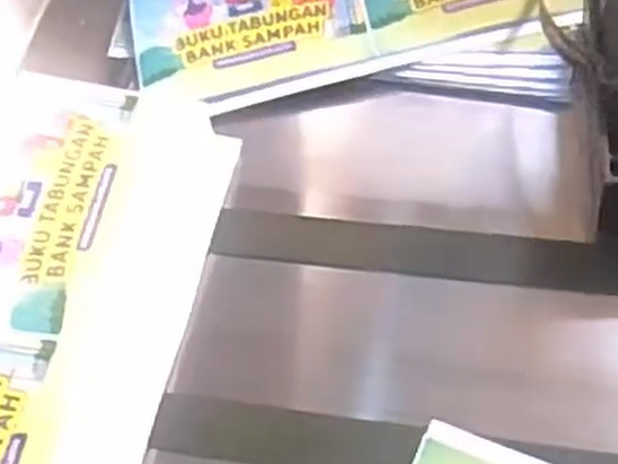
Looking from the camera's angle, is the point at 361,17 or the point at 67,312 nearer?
the point at 67,312

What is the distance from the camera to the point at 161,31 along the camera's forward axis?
1.985 ft

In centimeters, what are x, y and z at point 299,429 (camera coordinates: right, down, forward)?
(-0.4, 10.7, 49.6)

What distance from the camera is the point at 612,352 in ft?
1.610

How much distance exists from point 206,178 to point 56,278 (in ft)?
0.351

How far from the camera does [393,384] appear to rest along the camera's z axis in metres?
0.502

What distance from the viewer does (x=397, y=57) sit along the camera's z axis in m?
0.572

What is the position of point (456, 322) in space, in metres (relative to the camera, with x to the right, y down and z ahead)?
(0.084, 0.051, 0.507)

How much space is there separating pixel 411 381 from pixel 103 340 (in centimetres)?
16.7

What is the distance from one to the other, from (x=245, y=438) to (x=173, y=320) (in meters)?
0.077

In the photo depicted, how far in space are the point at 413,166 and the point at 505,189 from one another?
57 mm

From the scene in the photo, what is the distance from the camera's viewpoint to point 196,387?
512 millimetres

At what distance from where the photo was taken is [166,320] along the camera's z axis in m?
0.511

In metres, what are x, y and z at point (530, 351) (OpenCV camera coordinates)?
(0.125, 0.067, 0.500)

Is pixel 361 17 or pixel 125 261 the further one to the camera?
pixel 361 17

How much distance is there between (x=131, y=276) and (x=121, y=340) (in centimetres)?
3.6

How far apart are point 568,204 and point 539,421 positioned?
0.123 metres

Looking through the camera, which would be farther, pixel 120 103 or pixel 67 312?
pixel 120 103

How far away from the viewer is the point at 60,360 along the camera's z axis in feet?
1.548

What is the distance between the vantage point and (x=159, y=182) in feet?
1.746

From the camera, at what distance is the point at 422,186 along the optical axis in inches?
20.78
